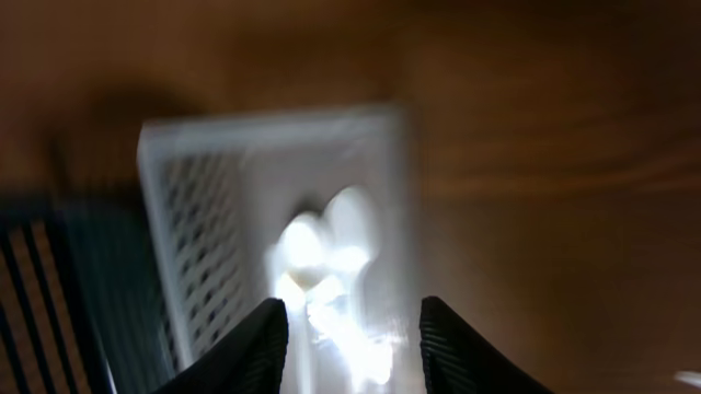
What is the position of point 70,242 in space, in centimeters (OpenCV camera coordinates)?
(-21.6, 3.7, 27.5)

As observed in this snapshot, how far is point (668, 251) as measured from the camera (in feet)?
0.858

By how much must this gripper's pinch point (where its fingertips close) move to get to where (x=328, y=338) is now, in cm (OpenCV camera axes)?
(-1.5, 8.2, 19.3)

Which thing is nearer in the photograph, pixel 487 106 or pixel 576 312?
pixel 487 106

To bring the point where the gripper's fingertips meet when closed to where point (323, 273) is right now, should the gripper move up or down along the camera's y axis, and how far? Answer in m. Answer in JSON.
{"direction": "down", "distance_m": 0.025}

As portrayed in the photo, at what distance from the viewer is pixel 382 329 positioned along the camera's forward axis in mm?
285

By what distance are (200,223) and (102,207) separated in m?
0.108

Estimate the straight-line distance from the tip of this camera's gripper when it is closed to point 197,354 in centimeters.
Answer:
15.8

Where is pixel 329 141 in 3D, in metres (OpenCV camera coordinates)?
(-0.013, -0.039, 0.257)

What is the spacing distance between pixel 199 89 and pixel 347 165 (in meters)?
0.120

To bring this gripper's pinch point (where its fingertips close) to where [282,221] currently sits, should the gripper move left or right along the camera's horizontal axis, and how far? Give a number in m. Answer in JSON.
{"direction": "left", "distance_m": 0.049}

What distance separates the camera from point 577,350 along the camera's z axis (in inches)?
11.04

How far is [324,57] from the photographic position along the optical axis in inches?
9.71

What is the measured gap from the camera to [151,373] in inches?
11.74

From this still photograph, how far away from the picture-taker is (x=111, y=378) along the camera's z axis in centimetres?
29.9

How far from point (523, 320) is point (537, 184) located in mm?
108

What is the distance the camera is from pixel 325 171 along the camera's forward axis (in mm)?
261

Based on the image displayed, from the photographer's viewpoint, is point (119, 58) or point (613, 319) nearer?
point (119, 58)

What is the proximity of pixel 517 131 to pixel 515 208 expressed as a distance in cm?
5.6

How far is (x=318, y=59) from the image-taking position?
9.73 inches

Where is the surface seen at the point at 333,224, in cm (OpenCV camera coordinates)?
(-1.0, 2.2, 26.7)

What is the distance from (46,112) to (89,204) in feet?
0.243

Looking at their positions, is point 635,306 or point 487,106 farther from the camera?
point 635,306

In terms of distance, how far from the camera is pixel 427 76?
24.6cm

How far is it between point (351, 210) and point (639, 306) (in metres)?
0.234
